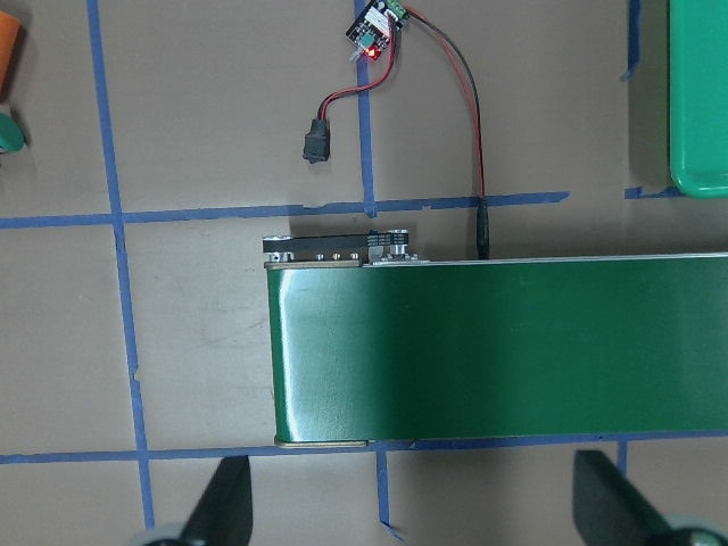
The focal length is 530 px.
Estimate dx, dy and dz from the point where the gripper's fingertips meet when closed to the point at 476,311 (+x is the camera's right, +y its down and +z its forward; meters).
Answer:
(0.077, -0.028, 0.272)

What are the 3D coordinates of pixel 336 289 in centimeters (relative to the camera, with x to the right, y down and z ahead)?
(-2.5, 1.2, 43.1)

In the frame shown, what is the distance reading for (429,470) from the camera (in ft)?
1.741

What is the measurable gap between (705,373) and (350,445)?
0.304m

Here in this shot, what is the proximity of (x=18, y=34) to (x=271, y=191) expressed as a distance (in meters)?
0.266

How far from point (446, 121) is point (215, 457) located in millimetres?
399

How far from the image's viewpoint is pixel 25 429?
530 mm

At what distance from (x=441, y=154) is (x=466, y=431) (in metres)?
0.248

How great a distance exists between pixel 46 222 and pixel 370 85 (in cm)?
33.0

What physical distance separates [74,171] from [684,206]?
0.569 meters

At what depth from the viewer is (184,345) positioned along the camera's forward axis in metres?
0.516

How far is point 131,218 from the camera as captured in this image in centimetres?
49.8

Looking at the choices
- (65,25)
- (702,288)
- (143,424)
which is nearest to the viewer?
(702,288)

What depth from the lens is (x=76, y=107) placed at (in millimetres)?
483

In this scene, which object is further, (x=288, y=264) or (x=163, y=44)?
(x=163, y=44)

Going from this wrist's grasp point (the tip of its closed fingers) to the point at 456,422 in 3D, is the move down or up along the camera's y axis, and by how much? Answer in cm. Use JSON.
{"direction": "down", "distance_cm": 6.7}

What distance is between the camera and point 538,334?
435 mm

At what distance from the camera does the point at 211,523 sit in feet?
0.368

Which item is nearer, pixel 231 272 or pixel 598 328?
pixel 598 328

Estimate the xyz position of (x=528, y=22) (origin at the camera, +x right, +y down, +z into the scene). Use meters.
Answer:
(0.143, -0.225, 0.468)

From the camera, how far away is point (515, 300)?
0.431 meters

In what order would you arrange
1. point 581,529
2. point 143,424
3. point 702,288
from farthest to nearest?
1. point 143,424
2. point 702,288
3. point 581,529

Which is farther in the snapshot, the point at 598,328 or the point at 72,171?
the point at 72,171

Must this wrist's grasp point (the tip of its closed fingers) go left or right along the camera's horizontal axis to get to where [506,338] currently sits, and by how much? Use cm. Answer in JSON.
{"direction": "right", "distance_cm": 10.3}

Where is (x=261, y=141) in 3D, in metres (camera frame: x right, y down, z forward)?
(-0.098, -0.123, 0.486)

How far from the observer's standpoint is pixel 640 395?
442 millimetres

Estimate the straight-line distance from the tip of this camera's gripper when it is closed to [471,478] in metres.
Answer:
0.410
